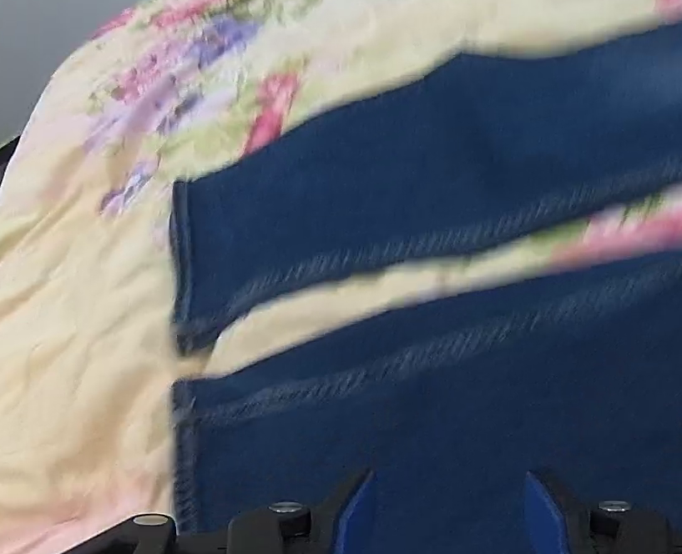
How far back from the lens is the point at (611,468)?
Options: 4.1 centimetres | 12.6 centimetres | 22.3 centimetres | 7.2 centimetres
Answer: 22.3 centimetres
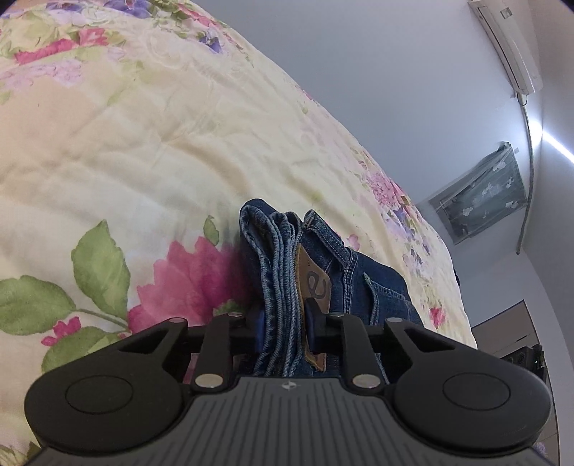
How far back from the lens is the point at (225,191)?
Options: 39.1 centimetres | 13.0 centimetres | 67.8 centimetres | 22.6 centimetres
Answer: 22.6 centimetres
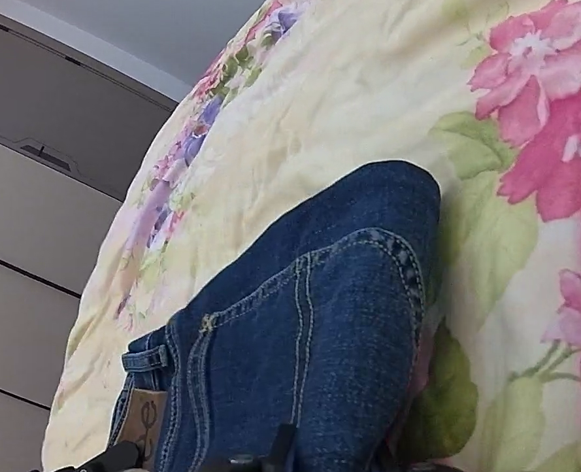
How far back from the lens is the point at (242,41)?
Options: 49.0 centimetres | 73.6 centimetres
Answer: 73.6 centimetres
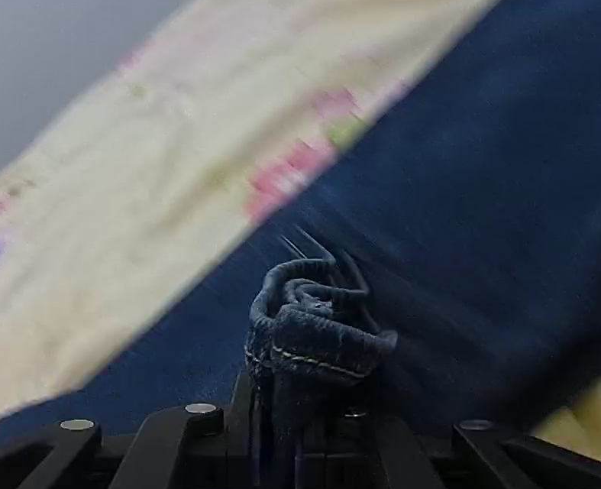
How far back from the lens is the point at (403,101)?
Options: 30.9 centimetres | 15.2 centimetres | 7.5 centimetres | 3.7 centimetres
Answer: 30.9 centimetres
